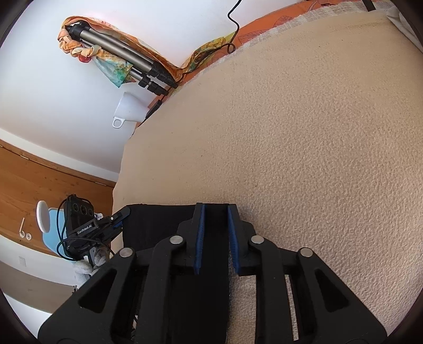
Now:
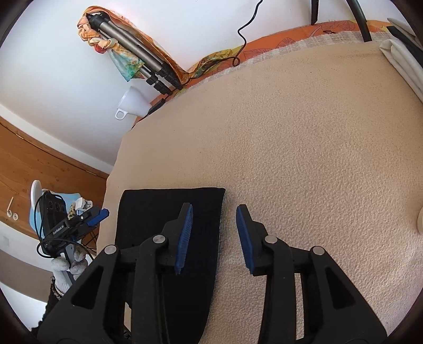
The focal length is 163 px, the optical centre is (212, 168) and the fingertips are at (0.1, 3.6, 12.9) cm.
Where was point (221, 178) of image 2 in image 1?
[228, 186]
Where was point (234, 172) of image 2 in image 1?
[243, 178]
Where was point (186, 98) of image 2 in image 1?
[182, 96]
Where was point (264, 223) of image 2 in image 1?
[284, 241]
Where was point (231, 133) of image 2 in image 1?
[236, 129]
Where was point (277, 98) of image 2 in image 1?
[285, 81]
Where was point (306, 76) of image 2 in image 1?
[314, 52]
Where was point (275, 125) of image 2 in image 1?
[288, 113]
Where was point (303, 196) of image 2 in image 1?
[334, 204]
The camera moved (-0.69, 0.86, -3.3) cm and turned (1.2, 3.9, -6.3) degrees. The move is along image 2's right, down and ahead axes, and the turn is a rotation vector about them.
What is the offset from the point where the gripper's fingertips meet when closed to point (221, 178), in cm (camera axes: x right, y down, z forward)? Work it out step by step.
Same point in image 1: (228, 186)
Lens distortion: small
With the camera's turn undone = (228, 186) rotated by (-1.2, -3.9, 6.3) degrees = (215, 190)
Shift in y = 190 - 178 = 12 px
Pixels from centre = 190 - 168 = 22 px
Depth = (focal length * move down - pixels from centre * move ahead) / shift = (163 * 0.86 - 22 * (-3.3)) / 12 = (140.18 - (-72.6)) / 12 = 212.78 / 12 = 17.7 cm
Right of the camera = (x - centre x) * depth / focal length = (221 - 212) * 17.7 / 163 = 1.0 cm
Down from the camera = (y - centre y) * depth / focal length = (178 - 168) * 17.7 / 163 = 1.1 cm
From the fingertips = (right, down, depth) - fingertips = (1.0, 1.1, 17.7) - (0.1, 3.6, 12.9) = (0.9, -2.5, 4.8) cm
Would closing now pinch that exact spot? no
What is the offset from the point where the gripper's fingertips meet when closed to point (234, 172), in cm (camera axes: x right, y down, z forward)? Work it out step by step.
Same point in image 1: (243, 178)
Lens distortion: small
With the camera's turn undone = (243, 178) rotated by (-1.2, -3.9, 6.3) degrees = (230, 184)
Shift in y = 184 - 172 = 12 px
Pixels from centre = 184 - 168 = 16 px
Depth = (focal length * move down - pixels from centre * move ahead) / shift = (163 * 0.86 - 16 * (-3.3)) / 12 = (140.18 - (-52.8)) / 12 = 192.98 / 12 = 16.1 cm
Right of the camera = (x - centre x) * depth / focal length = (234 - 212) * 16.1 / 163 = 2.2 cm
Down from the camera = (y - centre y) * depth / focal length = (172 - 168) * 16.1 / 163 = 0.4 cm
From the fingertips = (right, down, depth) - fingertips = (2.2, 0.4, 16.1) - (0.1, 3.6, 12.9) = (2.1, -3.2, 3.2) cm
Would closing now pinch that exact spot? no
